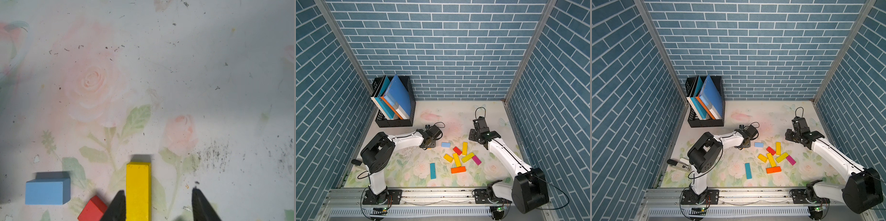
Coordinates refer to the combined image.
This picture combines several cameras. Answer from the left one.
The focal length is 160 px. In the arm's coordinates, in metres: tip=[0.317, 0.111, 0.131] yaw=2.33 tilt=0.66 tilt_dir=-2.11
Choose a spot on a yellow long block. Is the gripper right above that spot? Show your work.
Yellow long block: pixel (138, 199)
Where the gripper would land: (173, 160)
Offset right in the image ≈ -0.042 m
Offset up in the image ≈ -0.043 m
Image right, in the arm's axes = (cos(yaw), sin(yaw)) = (cos(2.33), sin(2.33)) = (-0.688, 0.725)
Image up, in the arm's axes = (-sin(yaw), cos(yaw)) = (-0.725, -0.688)
Move = offset right × image right + offset up × image up = -0.042 × (-0.688, 0.725) + (-0.043) × (-0.725, -0.688) = (0.060, -0.001) m
Goal = tip + move = (0.317, 0.111) + (0.060, -0.001) = (0.377, 0.110) m
Distance to move = √(0.060² + (-0.001)²) = 0.060 m
Lined up (within 0.02 m)? 0.060 ≥ 0.02, so no
